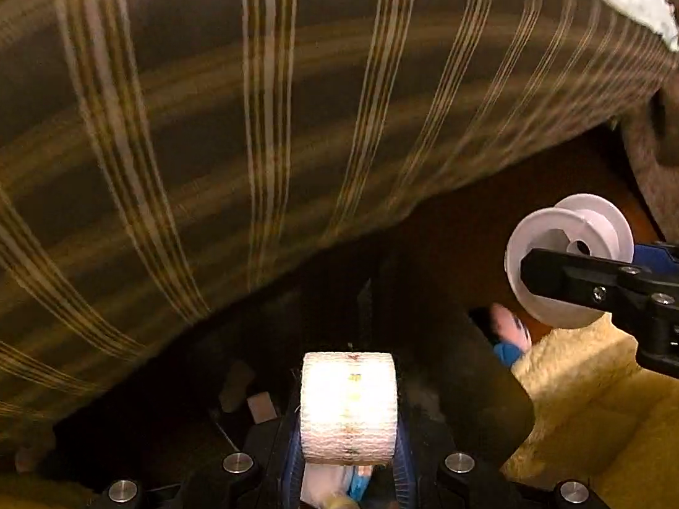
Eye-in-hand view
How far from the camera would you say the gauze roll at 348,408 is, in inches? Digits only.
3.7
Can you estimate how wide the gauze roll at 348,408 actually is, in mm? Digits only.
26
